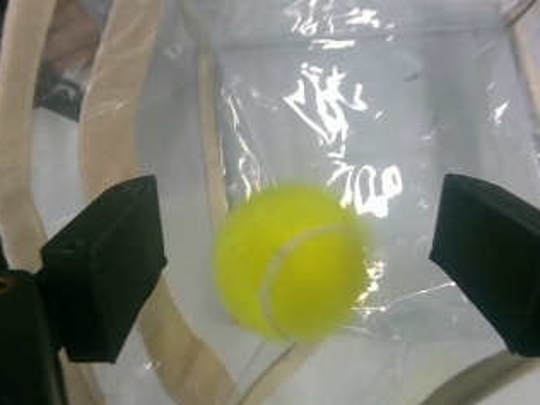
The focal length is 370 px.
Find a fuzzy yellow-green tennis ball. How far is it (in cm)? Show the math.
Position in the image: (293, 262)
Opposite edges: (289, 183), (289, 339)
Size in the image = 339 - 183 = 156 px
Real size ≈ 10.6 cm
Distance = focal length * real size / size in the image = 370 * 10.6 / 156 = 25.1 cm
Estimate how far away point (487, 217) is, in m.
0.086
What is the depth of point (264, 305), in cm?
24.7
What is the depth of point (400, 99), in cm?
27.7
